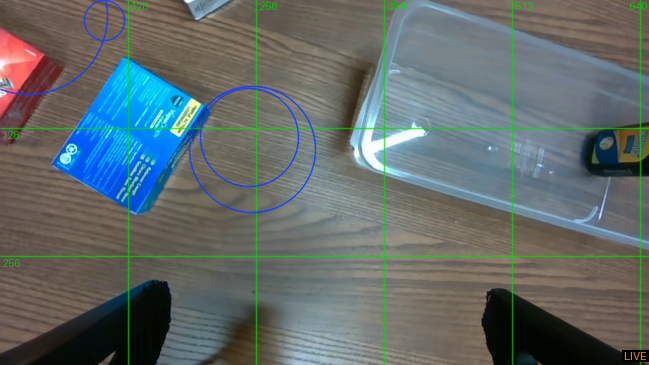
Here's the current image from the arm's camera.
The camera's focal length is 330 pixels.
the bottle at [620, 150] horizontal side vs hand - Right.
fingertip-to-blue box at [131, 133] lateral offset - 166 millimeters to the left.
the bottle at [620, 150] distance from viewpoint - 325 millimeters.
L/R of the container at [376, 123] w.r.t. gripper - Right.
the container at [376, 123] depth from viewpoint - 336 millimeters.
